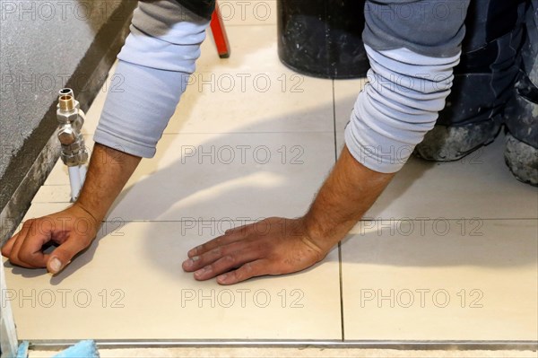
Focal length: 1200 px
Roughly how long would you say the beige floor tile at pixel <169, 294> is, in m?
0.48 metres.
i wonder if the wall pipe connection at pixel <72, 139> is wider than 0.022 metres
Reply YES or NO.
YES.
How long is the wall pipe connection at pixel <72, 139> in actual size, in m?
0.17 metres.
